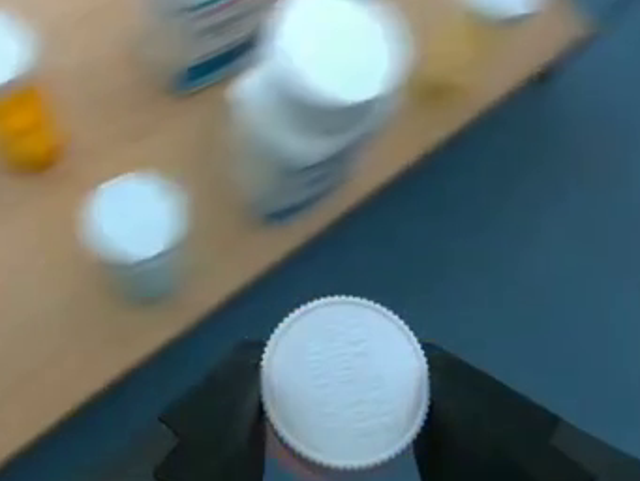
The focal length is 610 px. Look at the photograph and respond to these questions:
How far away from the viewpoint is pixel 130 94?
0.794 feet

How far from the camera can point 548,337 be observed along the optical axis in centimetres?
29.9

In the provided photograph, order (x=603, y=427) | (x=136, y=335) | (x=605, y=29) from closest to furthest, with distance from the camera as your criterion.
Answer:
(x=136, y=335) → (x=603, y=427) → (x=605, y=29)

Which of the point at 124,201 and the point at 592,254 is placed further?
the point at 592,254

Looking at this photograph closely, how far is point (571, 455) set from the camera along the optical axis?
6.6 centimetres

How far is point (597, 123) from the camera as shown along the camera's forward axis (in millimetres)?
345

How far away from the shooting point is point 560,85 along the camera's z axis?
34.7 cm

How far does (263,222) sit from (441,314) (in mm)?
105

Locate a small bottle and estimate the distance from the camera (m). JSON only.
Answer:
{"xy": [344, 389], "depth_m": 0.088}

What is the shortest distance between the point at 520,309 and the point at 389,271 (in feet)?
0.222

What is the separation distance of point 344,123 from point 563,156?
20.3 cm

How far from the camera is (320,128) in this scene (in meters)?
0.173

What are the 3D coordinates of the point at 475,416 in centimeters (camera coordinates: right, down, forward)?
(1.9, 2.2, 7.7)

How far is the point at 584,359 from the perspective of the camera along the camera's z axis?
30.0cm

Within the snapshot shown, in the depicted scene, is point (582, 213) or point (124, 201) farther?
point (582, 213)

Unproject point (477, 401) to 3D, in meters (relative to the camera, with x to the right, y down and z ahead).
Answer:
(0.021, 0.021, 0.081)

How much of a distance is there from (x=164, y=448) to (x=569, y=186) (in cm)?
30.6

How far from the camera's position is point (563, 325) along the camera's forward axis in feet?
0.994
